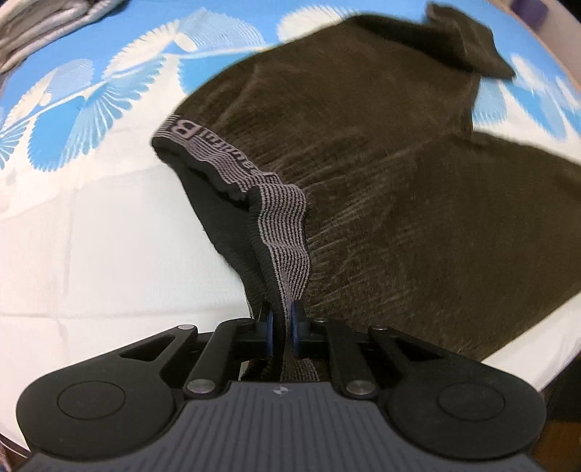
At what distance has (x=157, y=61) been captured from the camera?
1.042 feet

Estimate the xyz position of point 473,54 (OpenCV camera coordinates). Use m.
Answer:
(0.352, -0.347, 0.305)

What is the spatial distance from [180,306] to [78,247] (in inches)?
5.39

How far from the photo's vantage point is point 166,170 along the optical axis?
0.839 feet

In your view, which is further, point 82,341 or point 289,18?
point 289,18

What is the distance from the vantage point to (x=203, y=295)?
0.724 ft

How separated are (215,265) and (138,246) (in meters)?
0.080

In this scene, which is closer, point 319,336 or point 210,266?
point 319,336

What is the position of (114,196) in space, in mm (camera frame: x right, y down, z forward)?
(-180, -49, 244)

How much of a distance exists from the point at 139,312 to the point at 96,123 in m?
0.268

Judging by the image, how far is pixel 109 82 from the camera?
0.304 meters

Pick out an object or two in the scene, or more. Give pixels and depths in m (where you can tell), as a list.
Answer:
- bed sheet (91, 254): 0.222 m
- striped grey waistband (287, 236)

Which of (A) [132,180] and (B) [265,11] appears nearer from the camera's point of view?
(A) [132,180]

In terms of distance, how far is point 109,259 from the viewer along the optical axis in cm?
22.3

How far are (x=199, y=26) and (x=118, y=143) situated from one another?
0.952 ft

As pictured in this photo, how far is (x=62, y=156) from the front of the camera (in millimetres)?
259

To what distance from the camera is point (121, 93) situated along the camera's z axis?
0.967ft

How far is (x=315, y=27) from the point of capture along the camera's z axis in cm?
36.2
